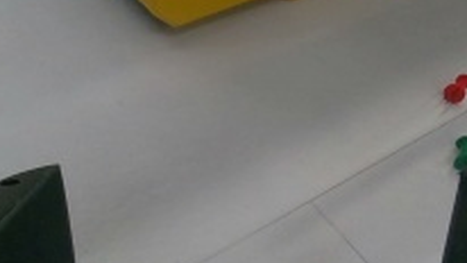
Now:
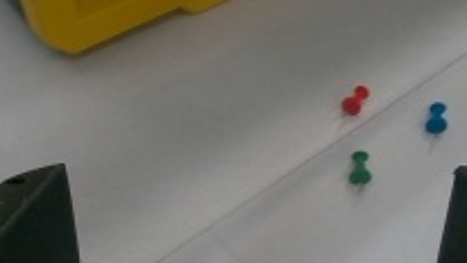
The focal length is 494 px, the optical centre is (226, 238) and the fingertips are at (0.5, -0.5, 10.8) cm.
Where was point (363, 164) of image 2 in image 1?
out of view
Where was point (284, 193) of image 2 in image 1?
[386, 173]
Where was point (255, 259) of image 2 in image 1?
[358, 234]
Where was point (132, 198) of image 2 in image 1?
[229, 169]
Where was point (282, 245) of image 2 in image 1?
[386, 223]
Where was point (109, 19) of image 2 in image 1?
out of view
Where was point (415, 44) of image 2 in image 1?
out of view
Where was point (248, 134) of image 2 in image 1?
[347, 115]
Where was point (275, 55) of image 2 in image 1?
[373, 42]
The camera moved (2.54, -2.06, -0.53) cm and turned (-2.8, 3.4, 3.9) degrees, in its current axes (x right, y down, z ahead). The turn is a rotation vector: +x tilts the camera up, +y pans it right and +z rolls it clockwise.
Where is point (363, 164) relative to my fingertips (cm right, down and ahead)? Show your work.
Same point in image 1: out of view, so can't triangulate
Depth by eye ≈ 20.3 cm
Right of the camera = (x - centre x) · depth / focal length = (363 - 226) · 20.3 / 494 = 5.6 cm
Down from the camera = (y - centre y) · depth / focal length = (164 - 238) · 20.3 / 494 = -3.0 cm
From the fingertips = (right, down, depth) - fingertips = (5.6, -3.0, 20.3) - (0.5, -0.5, 10.8) = (5.1, -2.5, 9.5) cm
Would the fingertips close on that exact spot? no
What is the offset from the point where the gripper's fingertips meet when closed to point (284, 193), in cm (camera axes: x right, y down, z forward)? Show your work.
Same point in image 1: (386, 173)
Lens distortion: small
Corrected for the turn = (386, 173) rotated by (2.8, -3.4, -3.9) degrees = (350, 140)
Disparity in x = 350 - 284 = 66 px
Pixels from centre = 350 - 226 = 124 px
Depth = (focal length · move right - pixels from centre · move ahead) / disparity = (494 · 2.54 - 124 · (-0.53)) / 66 = (1254.76 - (-65.72)) / 66 = 1320.48 / 66 = 20.0 cm
Right of the camera = (x - centre x) · depth / focal length = (284 - 226) · 20.0 / 494 = 2.3 cm
Down from the camera = (y - centre y) · depth / focal length = (193 - 238) · 20.0 / 494 = -1.8 cm
From the fingertips = (right, down, depth) - fingertips = (2.3, -1.8, 20.0) - (0.5, -0.5, 10.8) = (1.8, -1.3, 9.2) cm
Would the fingertips close on that exact spot? no
